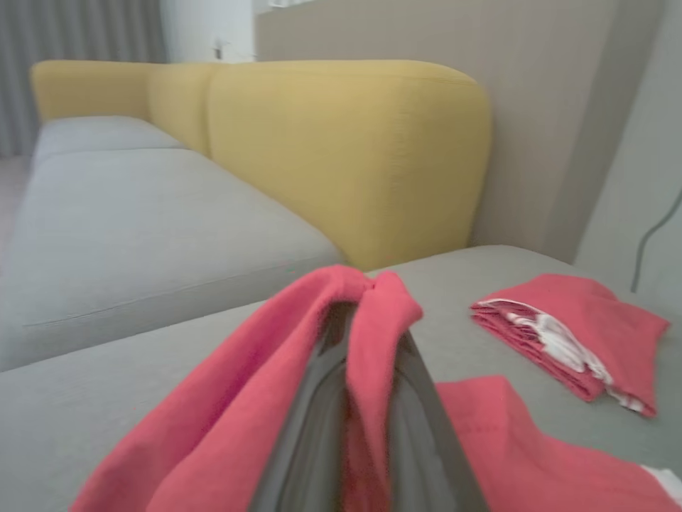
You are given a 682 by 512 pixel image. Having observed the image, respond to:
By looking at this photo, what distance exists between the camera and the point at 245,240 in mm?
665

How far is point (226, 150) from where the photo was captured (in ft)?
4.354

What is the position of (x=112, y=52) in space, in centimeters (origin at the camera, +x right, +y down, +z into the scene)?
(-188.6, -167.8, 295.9)

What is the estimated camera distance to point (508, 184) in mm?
769

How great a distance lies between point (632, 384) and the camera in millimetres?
312

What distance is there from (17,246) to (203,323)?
475mm

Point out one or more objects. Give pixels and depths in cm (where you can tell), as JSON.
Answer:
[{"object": "cloth", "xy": [229, 427]}, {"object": "longer grey seat", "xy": [121, 227], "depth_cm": 66.7}, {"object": "yellow sofa backrest", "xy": [349, 148], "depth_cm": 71.6}]

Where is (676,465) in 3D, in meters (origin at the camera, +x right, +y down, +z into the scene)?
(0.285, 0.178, 0.255)

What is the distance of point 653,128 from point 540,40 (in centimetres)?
28.5

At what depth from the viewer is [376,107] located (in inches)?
25.59

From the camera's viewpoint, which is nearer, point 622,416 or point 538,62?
point 622,416

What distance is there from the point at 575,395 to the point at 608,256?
0.587 meters

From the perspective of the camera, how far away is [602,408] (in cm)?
30.3

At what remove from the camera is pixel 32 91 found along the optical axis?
2770mm

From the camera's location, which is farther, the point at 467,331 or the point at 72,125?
the point at 72,125

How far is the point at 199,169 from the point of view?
113.1cm

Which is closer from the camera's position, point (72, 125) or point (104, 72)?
point (72, 125)

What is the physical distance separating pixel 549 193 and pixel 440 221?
234mm
